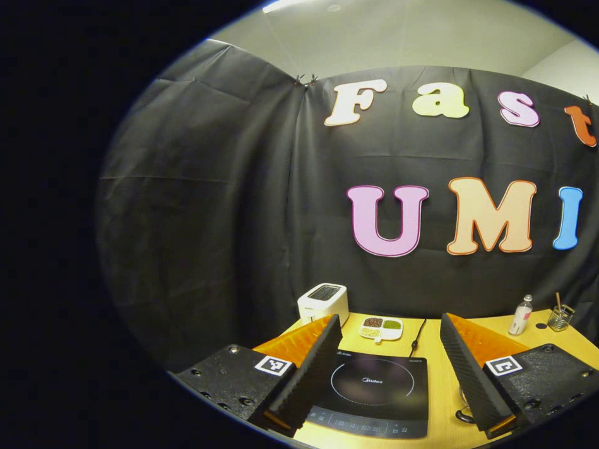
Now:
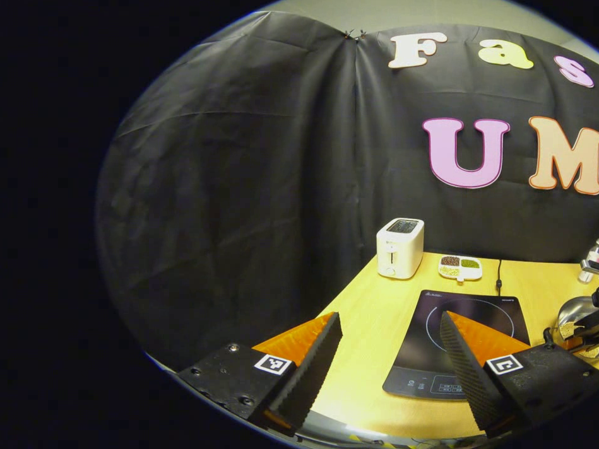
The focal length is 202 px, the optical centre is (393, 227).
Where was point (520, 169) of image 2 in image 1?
[439, 236]
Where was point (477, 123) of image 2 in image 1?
[397, 191]
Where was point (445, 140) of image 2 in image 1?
[367, 210]
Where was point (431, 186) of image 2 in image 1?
[355, 253]
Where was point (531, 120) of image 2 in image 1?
[452, 182]
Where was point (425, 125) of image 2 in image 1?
[349, 193]
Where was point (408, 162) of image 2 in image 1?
[331, 229]
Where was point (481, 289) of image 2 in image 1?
[398, 348]
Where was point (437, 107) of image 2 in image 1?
[362, 173]
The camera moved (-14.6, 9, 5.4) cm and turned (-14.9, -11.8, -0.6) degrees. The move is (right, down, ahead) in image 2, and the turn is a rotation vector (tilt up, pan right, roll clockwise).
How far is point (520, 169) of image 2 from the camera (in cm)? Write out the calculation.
In image 1: (439, 236)
Lens distortion: too large to triangulate
Depth ≈ 60.1 cm
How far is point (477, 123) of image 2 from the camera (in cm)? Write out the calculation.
In image 1: (397, 191)
Lens distortion: too large to triangulate
Depth ≈ 60.1 cm
